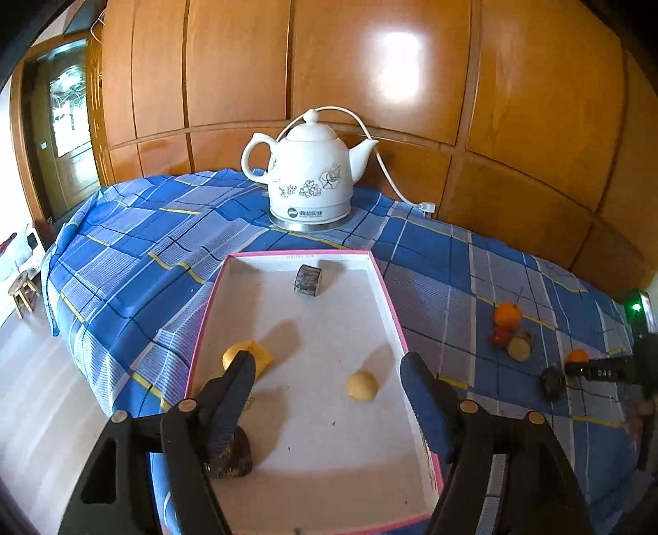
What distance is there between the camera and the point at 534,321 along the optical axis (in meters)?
0.285

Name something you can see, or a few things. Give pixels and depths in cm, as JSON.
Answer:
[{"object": "white electric kettle", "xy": [313, 173], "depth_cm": 34.7}, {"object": "pink-rimmed white tray", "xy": [383, 288], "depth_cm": 26.7}, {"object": "small yellow fruit", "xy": [362, 386], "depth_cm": 19.0}]

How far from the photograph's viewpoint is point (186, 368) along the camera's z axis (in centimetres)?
20.0

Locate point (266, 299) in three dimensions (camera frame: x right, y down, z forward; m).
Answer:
(-0.069, 0.014, 0.284)

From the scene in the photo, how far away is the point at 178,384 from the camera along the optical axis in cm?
18.3

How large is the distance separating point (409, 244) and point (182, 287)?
341mm

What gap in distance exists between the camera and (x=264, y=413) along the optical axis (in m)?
0.187

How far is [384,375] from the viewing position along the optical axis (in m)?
0.219

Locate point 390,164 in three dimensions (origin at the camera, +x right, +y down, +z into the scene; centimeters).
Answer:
(13.2, -25.7, 47.7)

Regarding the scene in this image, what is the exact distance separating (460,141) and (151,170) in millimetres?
1045

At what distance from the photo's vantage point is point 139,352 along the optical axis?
0.213m

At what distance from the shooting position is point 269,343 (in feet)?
0.790

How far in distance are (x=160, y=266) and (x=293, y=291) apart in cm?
21.2

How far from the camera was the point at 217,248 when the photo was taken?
0.355 m

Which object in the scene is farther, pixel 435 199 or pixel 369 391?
pixel 435 199

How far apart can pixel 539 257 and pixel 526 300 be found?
227 millimetres

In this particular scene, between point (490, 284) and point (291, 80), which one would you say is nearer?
point (490, 284)
